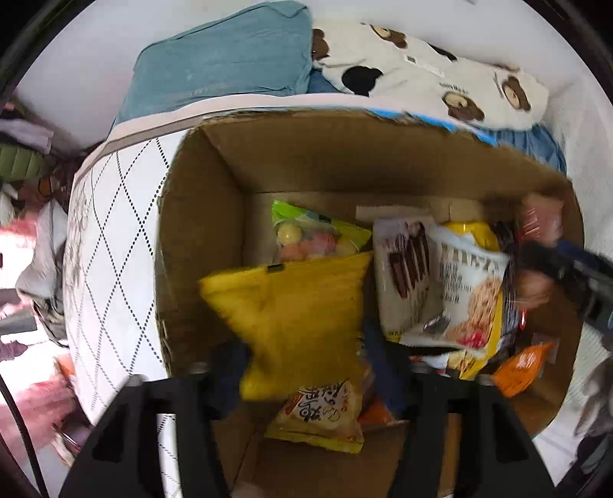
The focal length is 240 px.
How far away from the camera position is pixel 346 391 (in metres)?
0.150

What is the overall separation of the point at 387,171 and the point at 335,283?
0.100 m

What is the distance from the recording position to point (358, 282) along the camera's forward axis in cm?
12.7

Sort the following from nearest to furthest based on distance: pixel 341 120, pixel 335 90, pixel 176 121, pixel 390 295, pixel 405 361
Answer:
pixel 405 361, pixel 341 120, pixel 390 295, pixel 176 121, pixel 335 90

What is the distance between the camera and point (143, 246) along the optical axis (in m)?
0.200

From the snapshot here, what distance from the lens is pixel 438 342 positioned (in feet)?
0.493

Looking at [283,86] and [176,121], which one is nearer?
[176,121]

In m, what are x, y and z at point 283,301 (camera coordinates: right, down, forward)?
(-0.012, 0.022, 0.116)

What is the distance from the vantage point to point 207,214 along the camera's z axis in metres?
0.130

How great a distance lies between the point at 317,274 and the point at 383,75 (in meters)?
0.881

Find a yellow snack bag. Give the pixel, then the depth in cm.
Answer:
(299, 314), 11.8 cm

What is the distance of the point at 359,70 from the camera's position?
639 millimetres

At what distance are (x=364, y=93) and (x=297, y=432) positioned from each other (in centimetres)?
87.8

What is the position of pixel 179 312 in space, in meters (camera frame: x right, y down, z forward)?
(-0.062, 0.026, 0.100)

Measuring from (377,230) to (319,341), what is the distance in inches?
3.65

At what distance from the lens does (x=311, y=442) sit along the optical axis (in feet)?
0.487

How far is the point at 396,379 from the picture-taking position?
7.3cm
